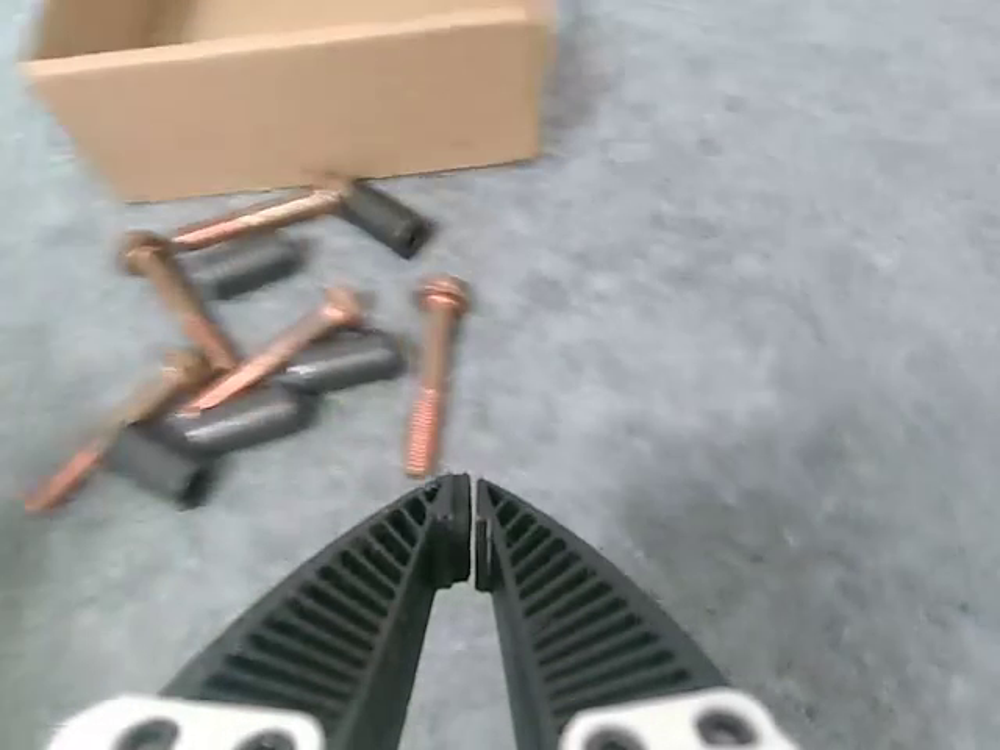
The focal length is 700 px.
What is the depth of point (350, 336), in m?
0.261
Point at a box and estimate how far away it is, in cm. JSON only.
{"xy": [185, 97], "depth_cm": 25.2}
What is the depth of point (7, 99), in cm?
34.7
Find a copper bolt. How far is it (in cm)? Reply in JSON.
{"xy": [442, 296], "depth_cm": 25.5}
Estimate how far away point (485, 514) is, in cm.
11.9
